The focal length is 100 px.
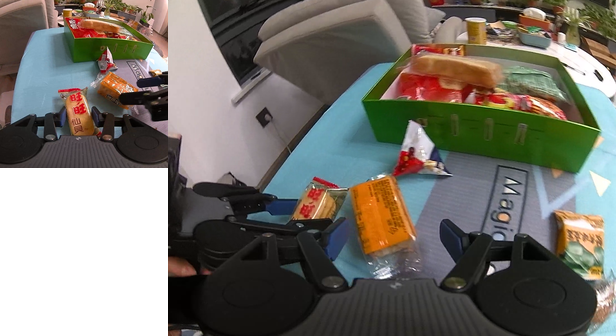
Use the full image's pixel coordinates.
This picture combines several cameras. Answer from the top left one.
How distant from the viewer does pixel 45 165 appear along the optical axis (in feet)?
0.109

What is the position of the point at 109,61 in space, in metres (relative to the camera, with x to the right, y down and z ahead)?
(0.058, -0.051, 0.209)

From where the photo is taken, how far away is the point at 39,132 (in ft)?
0.431

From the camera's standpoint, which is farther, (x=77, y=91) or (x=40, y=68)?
(x=40, y=68)

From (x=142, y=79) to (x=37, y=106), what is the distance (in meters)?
0.211

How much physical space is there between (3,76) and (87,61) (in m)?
1.050

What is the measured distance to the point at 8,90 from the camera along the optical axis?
2.357 feet

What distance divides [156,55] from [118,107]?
378 millimetres

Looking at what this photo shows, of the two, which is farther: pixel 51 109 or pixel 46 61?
pixel 46 61

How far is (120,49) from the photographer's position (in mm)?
238

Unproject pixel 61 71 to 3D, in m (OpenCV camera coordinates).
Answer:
(-0.051, -0.029, 0.218)

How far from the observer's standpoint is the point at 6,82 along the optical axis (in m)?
0.763

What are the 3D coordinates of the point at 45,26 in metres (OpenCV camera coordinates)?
(-0.181, -0.282, 0.380)

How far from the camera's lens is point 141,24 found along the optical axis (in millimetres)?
1912

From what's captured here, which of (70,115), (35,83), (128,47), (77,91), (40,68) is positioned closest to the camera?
(70,115)

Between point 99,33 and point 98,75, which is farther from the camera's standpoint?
point 99,33

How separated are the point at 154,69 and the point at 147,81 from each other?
181 mm

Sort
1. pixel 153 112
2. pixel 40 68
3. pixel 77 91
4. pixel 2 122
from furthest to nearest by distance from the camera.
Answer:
pixel 2 122 → pixel 40 68 → pixel 77 91 → pixel 153 112

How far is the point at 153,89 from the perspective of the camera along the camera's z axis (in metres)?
0.217

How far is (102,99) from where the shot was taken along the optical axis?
0.185 metres

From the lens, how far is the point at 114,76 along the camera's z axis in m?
0.177

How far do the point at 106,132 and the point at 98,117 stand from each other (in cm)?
3.6

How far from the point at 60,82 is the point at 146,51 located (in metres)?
0.296
